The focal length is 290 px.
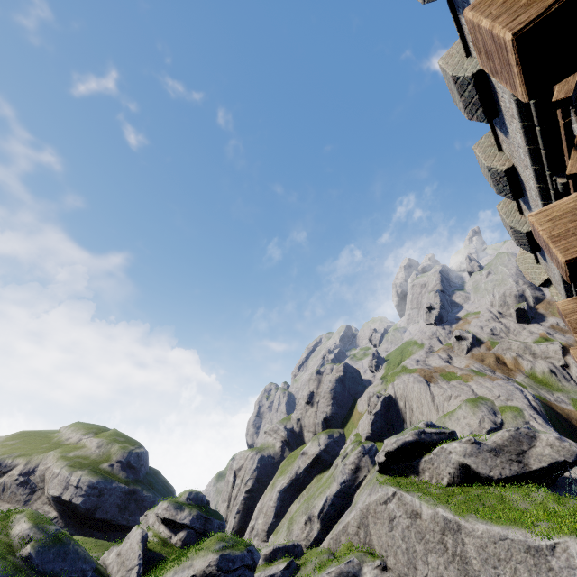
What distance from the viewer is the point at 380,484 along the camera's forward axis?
3155cm

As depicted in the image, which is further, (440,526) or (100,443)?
(100,443)

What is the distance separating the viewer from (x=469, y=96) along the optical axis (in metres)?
7.05

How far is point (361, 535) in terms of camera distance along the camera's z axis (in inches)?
1220

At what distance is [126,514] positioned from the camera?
45406 millimetres

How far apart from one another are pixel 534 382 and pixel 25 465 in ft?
302

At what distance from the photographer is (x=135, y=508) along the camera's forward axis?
153 ft

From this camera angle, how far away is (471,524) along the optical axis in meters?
22.7

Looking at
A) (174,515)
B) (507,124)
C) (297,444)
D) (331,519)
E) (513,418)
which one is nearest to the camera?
(507,124)

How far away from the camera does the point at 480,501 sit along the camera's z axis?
83.7 ft

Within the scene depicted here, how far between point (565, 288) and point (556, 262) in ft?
34.9

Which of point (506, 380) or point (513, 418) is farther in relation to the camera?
point (506, 380)

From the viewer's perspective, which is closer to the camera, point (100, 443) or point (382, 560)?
point (382, 560)

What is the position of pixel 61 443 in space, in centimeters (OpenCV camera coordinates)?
(-4389, 2993, 5584)

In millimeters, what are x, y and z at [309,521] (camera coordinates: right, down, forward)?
(2869, 31555, 39062)

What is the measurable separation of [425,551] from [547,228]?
112 feet

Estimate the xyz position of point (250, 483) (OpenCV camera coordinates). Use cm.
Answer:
(-818, 4165, 6156)

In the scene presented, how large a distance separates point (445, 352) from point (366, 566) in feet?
184

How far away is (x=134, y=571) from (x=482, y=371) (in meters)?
63.5

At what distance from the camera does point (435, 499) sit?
26844 mm

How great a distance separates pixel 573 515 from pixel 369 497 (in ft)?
59.9

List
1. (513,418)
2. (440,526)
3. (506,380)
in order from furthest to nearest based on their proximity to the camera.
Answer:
1. (506,380)
2. (513,418)
3. (440,526)

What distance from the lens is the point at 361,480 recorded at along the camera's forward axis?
4347 centimetres
